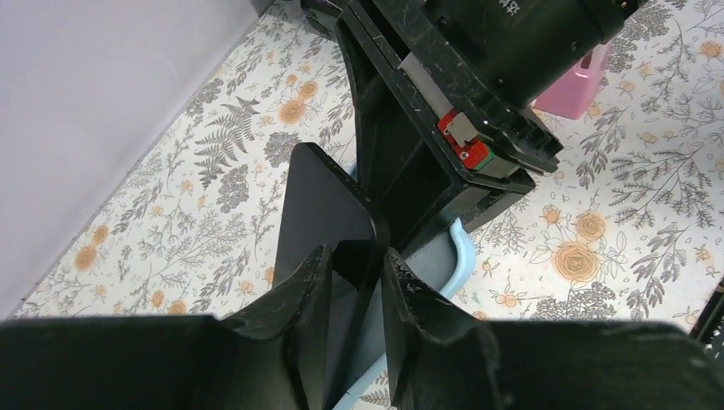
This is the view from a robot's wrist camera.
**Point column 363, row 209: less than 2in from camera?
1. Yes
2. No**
2. No

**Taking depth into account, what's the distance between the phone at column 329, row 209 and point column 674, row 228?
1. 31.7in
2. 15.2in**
2. 15.2in

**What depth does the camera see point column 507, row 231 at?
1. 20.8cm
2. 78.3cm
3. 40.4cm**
3. 40.4cm

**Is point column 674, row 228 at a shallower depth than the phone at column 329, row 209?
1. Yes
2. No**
2. No

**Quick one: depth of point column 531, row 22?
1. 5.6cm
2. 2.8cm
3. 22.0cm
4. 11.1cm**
4. 11.1cm

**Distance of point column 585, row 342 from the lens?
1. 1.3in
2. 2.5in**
1. 1.3in

